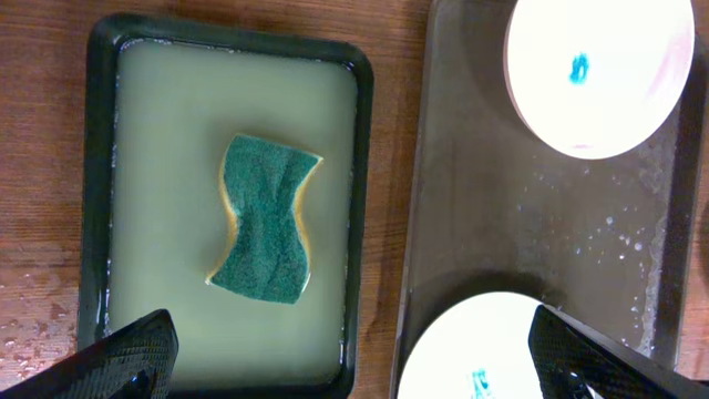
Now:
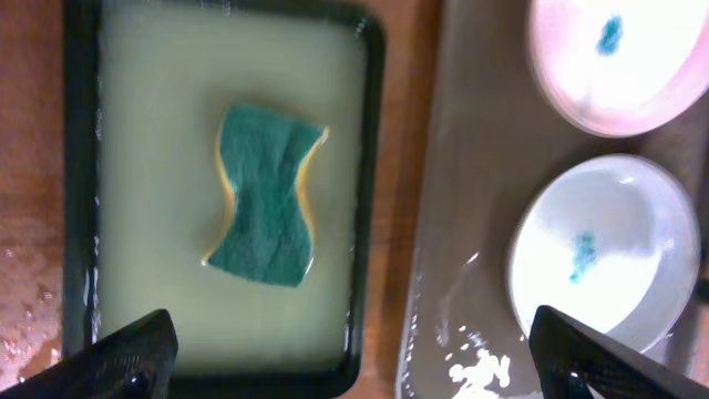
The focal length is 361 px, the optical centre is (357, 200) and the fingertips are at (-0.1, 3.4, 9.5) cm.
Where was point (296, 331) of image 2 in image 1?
[294, 346]
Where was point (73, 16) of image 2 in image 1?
[96, 59]
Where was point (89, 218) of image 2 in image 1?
[103, 241]
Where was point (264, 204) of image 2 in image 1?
[263, 226]
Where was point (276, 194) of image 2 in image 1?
[274, 217]
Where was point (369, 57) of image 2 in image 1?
[358, 91]
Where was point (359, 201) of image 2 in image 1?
[351, 223]
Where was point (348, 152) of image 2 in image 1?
[341, 177]
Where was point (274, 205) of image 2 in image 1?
[273, 227]
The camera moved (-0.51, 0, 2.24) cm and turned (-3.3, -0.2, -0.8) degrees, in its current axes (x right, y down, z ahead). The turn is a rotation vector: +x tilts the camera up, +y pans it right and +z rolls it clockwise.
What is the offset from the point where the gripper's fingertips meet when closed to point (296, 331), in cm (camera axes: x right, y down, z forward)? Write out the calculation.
In image 1: (294, 346)
Lens distortion: small
With the camera's turn undone = (294, 346) rotated by (3.3, 0.2, 0.8) degrees = (295, 321)
Disparity in y = 321 − 331 = -10 px
Pixels from centre = 321 − 200 = 121 px
Depth = (focal length × move down − pixels from centre × move ahead) ÷ disparity = (361 × 0 − 121 × 2.24) ÷ (-10) = (0 − 271.04) ÷ (-10) = -271.04 ÷ (-10) = 27.1 cm
Right of the camera = (x − centre x) × depth ÷ focal length = (296 − 357) × 27.1 ÷ 361 = -4.6 cm
Down from the camera = (y − centre y) × depth ÷ focal length = (331 − 200) × 27.1 ÷ 361 = 9.8 cm
Offset = (right, down, depth) − fingertips = (-4.6, 9.8, 27.1) − (-0.1, 3.4, 9.5) = (-4.5, 6.4, 17.6) cm
Between the fingers? no
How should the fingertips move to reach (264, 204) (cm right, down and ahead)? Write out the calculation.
In image 1: (263, 226)
Lens distortion: small
With the camera's turn undone = (263, 226) rotated by (3.3, 0.2, 0.8) degrees = (264, 204)
Disparity in x = 264 − 264 = 0 px, too small to triangulate
Depth by eye ≈ 24.6 cm
Right of the camera = (x − centre x) × depth ÷ focal length = (264 − 357) × 24.6 ÷ 361 = -6.3 cm
Down from the camera = (y − centre y) × depth ÷ focal length = (204 − 200) × 24.6 ÷ 361 = 0.3 cm
Offset = (right, down, depth) − fingertips = (-6.3, 0.3, 24.6) − (-0.1, 3.4, 9.5) = (-6.2, -3.1, 15.1) cm
Between the fingers? no
